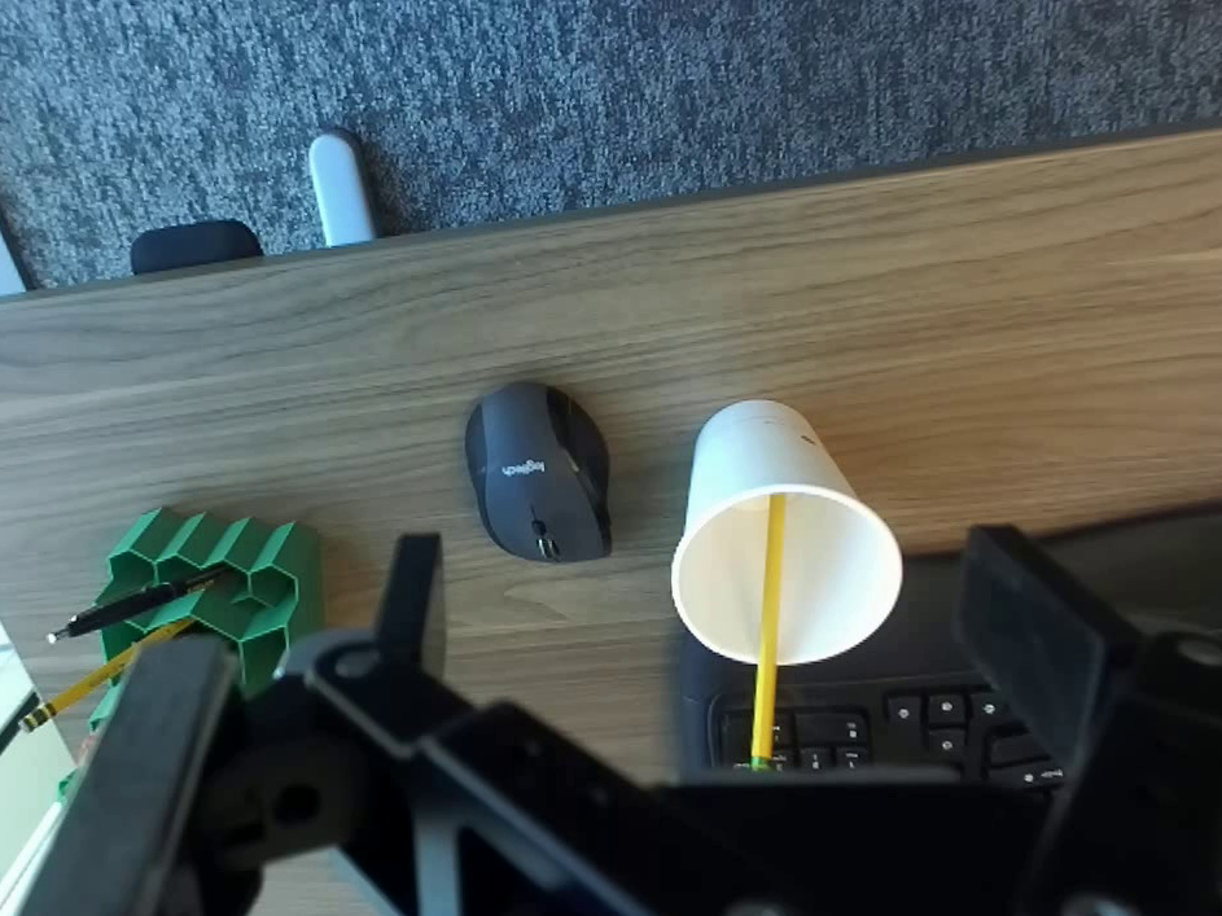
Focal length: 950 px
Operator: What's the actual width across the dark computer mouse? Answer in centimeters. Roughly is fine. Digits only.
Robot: 7
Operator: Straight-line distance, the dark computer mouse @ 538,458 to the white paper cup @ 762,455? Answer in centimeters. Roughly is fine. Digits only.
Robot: 11
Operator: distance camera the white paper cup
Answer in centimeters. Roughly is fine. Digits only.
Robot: 41
